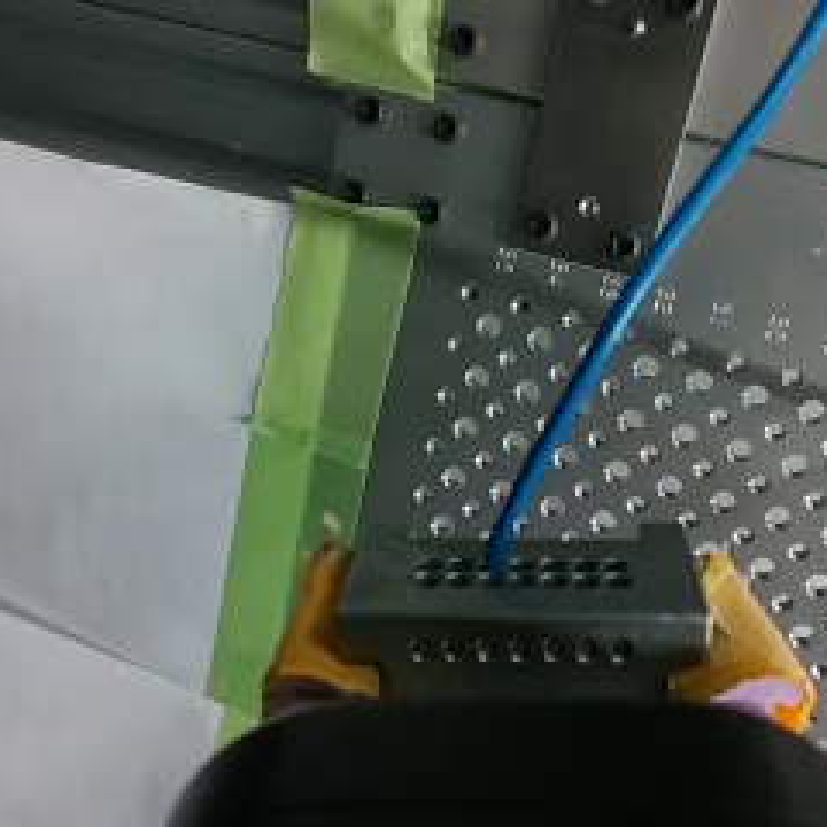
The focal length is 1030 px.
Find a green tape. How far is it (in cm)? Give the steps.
Pixel: (387, 63)
Opposite edges: (312, 42), (436, 50)
Apparent size = √((436 - 312)² + (50 - 42)²) = 124 px
Actual size ≈ 4.7 cm
Distance from the camera = focal length · actual size / apparent size = 1030 · 4.7 / 124 = 39.0 cm
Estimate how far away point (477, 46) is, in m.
0.366
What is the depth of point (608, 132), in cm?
35.8
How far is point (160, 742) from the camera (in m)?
0.453
